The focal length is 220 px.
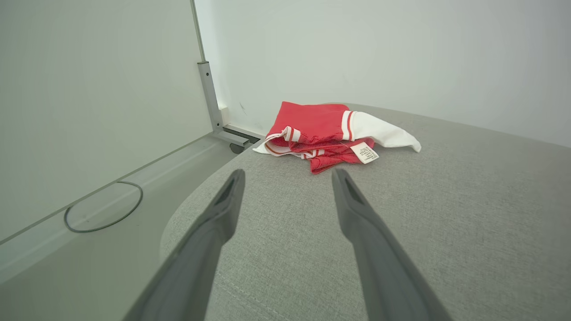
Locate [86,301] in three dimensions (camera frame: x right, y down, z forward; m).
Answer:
(-0.457, 0.304, 0.464)

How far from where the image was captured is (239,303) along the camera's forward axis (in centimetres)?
20.5

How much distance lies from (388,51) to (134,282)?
895 millimetres

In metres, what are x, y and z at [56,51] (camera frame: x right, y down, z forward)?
(-0.567, -0.292, 0.496)

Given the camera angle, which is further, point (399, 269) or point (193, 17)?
point (193, 17)

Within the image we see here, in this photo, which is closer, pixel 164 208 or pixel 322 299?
pixel 322 299

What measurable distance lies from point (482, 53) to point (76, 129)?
1.07 metres

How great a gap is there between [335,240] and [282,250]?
0.188 ft

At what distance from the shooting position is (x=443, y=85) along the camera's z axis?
0.57 metres

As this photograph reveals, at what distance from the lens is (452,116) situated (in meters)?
0.59

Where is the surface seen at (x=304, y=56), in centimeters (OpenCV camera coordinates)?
(6.2, -37.9, 72.3)

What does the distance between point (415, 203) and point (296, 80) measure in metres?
0.65

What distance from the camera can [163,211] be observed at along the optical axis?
711 mm

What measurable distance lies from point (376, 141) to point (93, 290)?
696mm

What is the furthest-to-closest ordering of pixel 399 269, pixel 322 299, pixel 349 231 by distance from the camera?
1. pixel 322 299
2. pixel 349 231
3. pixel 399 269

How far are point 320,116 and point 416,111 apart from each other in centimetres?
43.4

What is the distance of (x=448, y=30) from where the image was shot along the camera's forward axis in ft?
1.68

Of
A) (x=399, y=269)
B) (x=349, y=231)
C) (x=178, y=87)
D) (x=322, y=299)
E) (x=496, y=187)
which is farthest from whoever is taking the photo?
(x=178, y=87)

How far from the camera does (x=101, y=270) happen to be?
527 millimetres

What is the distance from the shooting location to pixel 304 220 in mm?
247

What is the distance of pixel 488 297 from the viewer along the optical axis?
0.565 ft

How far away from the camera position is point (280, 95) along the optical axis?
84.0 cm
